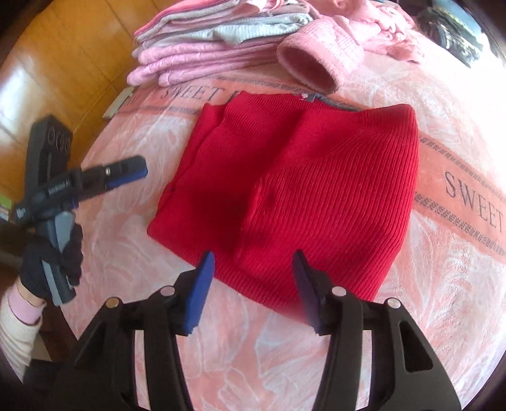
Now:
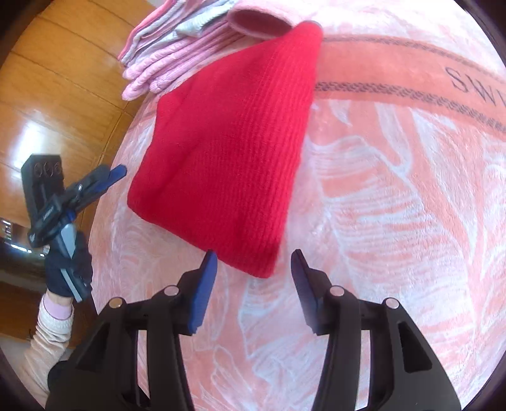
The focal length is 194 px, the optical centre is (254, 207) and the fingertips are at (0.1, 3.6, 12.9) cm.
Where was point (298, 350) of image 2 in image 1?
[303, 368]
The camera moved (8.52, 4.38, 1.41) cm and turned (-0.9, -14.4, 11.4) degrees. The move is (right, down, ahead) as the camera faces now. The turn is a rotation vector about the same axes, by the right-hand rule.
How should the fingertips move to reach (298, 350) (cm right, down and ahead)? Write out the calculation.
Match in image 1: (303, 368)
Lens distortion: too large to triangulate
Depth ≈ 11.4 cm
Right of the camera ≈ 3.3 cm
Down from the camera ≈ 10.7 cm
From the fingertips = (right, down, depth) - fingertips = (3.3, 10.7, 11.4) - (0.1, 3.6, 12.9) = (3.2, 7.1, -1.5) cm
Is that point where the fingertips would close? no
